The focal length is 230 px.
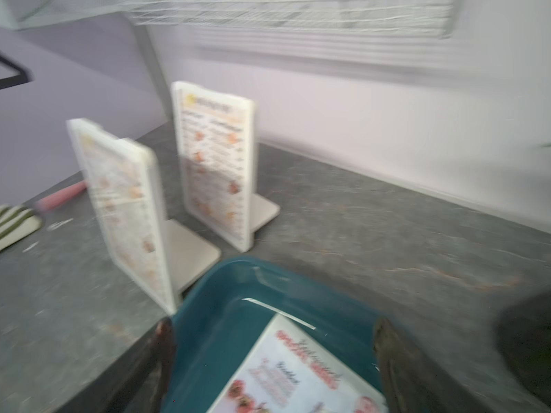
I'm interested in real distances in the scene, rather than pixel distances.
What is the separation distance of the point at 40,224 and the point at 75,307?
242 millimetres

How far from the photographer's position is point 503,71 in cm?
31.3

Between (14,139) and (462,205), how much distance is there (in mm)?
939

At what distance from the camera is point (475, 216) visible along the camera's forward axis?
39.8cm

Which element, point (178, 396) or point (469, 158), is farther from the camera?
point (469, 158)

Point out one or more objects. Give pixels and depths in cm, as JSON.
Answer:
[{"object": "sheet", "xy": [299, 371], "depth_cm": 26.5}]

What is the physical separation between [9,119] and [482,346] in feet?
2.997

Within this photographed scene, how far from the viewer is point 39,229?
459mm

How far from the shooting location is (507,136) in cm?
34.5

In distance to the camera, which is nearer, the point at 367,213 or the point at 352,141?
the point at 367,213

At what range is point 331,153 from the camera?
0.520 meters

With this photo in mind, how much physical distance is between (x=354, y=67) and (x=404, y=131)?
0.139 metres

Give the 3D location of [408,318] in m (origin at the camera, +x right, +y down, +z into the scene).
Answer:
(0.170, 0.133, 0.300)

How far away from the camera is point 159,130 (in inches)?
27.95

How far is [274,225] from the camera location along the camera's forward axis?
1.375 feet

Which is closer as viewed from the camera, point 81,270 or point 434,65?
point 434,65

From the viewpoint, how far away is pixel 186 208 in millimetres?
456

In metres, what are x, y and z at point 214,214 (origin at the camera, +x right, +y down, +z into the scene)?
(-0.106, 0.012, 0.398)
